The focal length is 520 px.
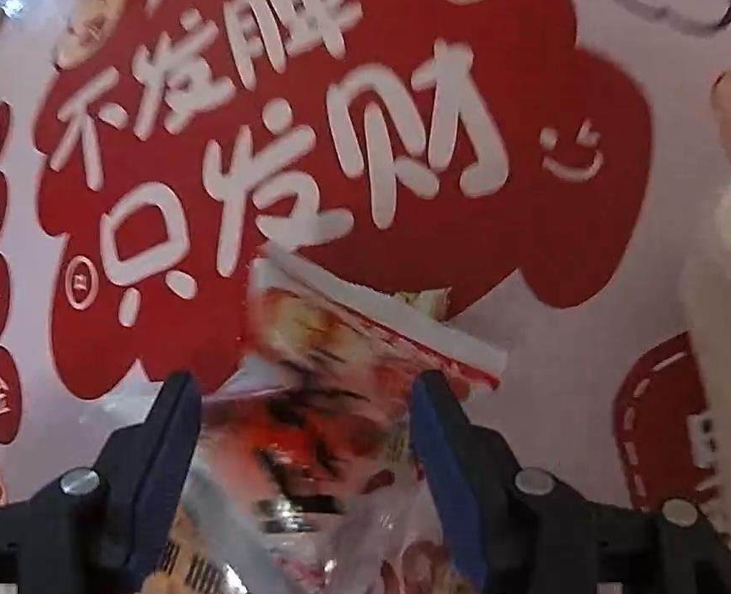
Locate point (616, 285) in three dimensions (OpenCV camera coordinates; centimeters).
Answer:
(9.3, -0.2, 17.6)

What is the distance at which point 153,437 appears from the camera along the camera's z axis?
9.0 cm

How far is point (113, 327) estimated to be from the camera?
0.24 meters

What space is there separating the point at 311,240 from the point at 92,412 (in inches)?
5.87

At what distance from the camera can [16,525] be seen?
2.57 inches

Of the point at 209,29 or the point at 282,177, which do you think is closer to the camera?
the point at 282,177

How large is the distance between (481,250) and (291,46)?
0.14 m

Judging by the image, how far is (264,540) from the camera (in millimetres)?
119

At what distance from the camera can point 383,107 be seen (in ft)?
0.70

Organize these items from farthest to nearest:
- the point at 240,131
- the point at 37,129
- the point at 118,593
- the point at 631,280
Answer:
the point at 37,129, the point at 240,131, the point at 631,280, the point at 118,593

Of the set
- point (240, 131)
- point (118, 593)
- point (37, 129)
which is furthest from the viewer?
point (37, 129)

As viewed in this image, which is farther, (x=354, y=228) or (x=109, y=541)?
(x=354, y=228)

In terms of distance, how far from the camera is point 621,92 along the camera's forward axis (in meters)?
0.18

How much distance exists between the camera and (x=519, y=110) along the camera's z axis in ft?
0.64

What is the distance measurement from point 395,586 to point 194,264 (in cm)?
16.8

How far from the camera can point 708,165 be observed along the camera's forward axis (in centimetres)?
16.8

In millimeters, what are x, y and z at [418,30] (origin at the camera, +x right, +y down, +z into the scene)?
(27, -120, 213)

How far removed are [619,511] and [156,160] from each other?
254 mm

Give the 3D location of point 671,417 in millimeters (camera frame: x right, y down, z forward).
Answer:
(113, 46, 163)

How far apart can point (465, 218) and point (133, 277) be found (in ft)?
0.54

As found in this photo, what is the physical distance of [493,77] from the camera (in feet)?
0.66

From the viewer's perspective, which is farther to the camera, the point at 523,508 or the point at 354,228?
the point at 354,228

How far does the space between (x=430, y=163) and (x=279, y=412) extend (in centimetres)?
12.6
